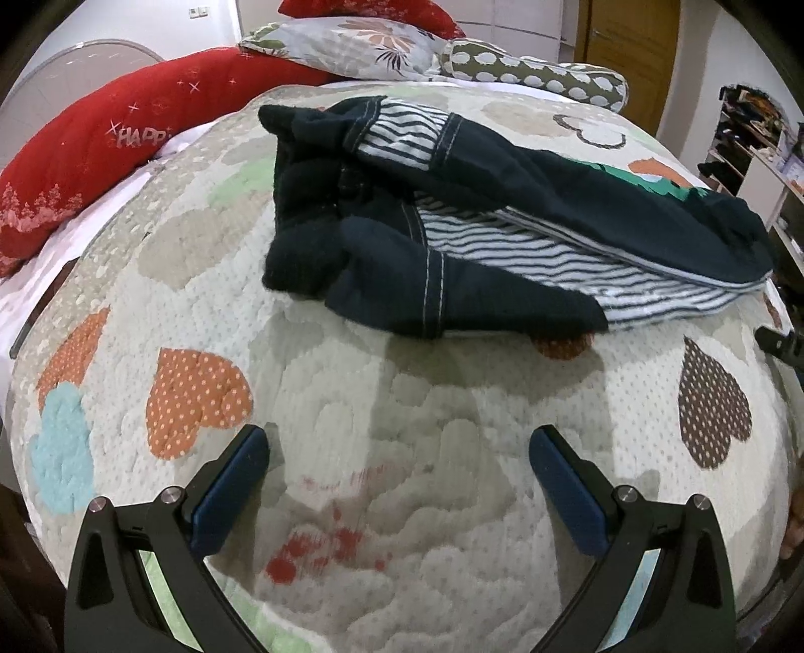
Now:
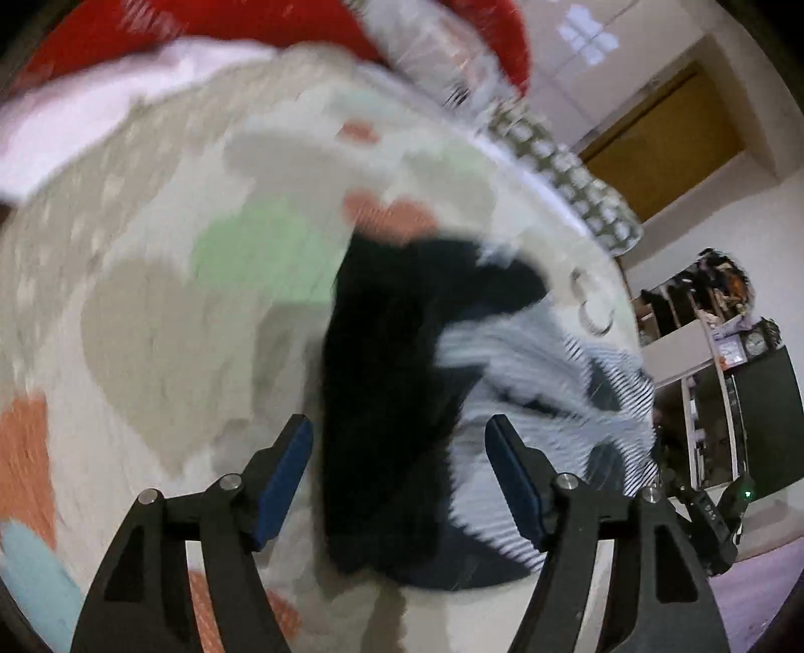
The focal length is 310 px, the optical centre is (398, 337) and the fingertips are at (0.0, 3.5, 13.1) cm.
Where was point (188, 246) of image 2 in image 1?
[204, 199]
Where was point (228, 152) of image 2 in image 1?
[225, 158]
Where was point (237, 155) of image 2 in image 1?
[232, 157]
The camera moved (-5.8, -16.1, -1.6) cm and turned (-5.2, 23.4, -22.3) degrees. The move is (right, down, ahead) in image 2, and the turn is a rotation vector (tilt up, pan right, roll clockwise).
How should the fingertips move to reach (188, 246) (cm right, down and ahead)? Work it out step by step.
Same point in image 1: (204, 199)
Lens distortion: too large to triangulate
Depth by eye ≈ 14.7 cm
Right of the camera ≈ -12.5 cm
Down from the camera ≈ -5.4 cm
Offset = (right, down, depth) − fingertips = (-12.5, -5.4, 14.7) − (0.0, 3.5, 13.1) = (-12.5, -8.9, 1.6) cm
Between the fingers? no
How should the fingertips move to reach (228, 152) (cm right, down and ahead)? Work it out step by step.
Same point in image 1: (225, 158)
Lens distortion: too large to triangulate
Depth by eye ≈ 18.4 cm
Right of the camera ≈ -13.4 cm
Down from the camera ≈ -14.6 cm
Offset = (right, down, depth) − fingertips = (-13.4, -14.6, 18.4) − (0.0, 3.5, 13.1) = (-13.4, -18.1, 5.3) cm
Between the fingers? no
